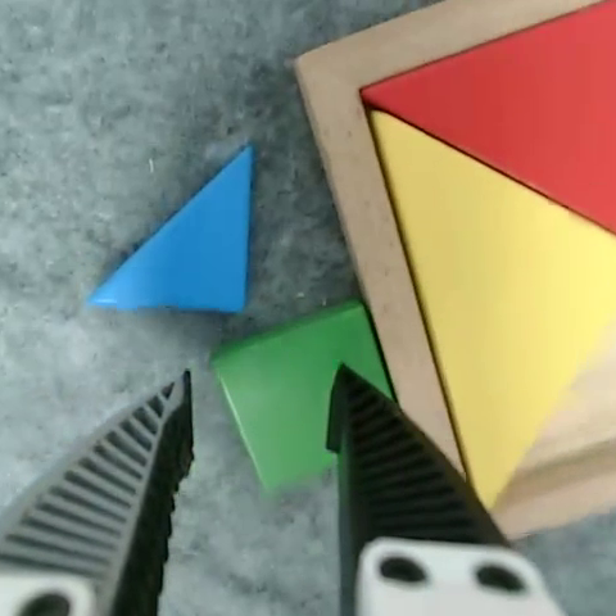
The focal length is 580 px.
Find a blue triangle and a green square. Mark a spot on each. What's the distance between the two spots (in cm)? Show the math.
Blue triangle: at (190, 266), depth ≈ 11.4 cm
Green square: at (276, 375), depth ≈ 12.1 cm
Gap across the image ≈ 2.8 cm
Depth gap = 12.1 − 11.4 = 0.7 cm
Total distance = √(gap across the image² + depth gap²) = √(2.8² + 0.7²) = 2.9 cm
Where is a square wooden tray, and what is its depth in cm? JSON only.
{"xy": [601, 456], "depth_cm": 13.2}
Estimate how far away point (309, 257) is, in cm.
12.0
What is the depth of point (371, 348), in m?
0.12
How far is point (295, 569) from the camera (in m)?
0.15
